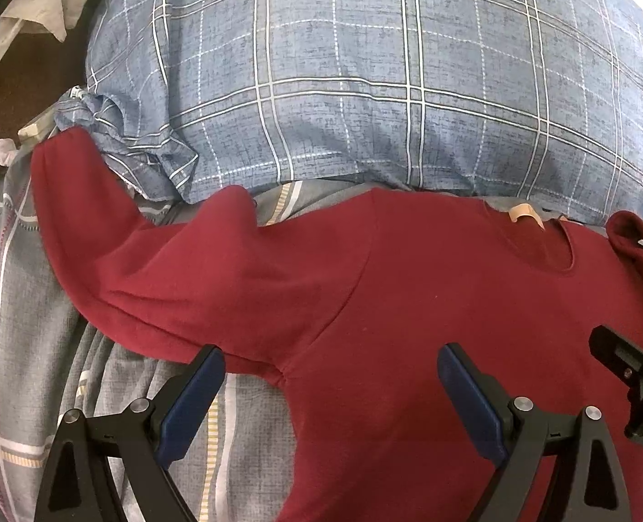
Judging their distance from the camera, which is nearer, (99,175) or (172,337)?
(172,337)

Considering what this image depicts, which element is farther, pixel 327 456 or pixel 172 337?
pixel 172 337

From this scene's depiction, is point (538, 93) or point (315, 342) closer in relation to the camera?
point (315, 342)

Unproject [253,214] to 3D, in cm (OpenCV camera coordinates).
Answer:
(-4.8, -3.3, 19.5)

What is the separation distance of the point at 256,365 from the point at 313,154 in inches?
8.46

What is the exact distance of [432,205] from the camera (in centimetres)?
22.6

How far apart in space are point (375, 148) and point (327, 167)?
53mm

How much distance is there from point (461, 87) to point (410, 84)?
5.4 cm

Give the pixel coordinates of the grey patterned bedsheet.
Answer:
[32,344]

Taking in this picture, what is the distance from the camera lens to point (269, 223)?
23.8cm

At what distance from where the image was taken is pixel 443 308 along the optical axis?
0.504 feet

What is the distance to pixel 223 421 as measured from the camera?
12.6 centimetres

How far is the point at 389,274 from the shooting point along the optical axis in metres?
0.17

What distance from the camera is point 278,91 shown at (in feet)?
0.77

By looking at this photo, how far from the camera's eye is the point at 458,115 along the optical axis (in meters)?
0.23

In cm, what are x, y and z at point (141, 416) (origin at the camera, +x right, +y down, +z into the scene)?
(-5.3, 4.5, 6.1)

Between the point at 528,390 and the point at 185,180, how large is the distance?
0.35 metres

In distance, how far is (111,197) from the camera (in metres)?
0.22
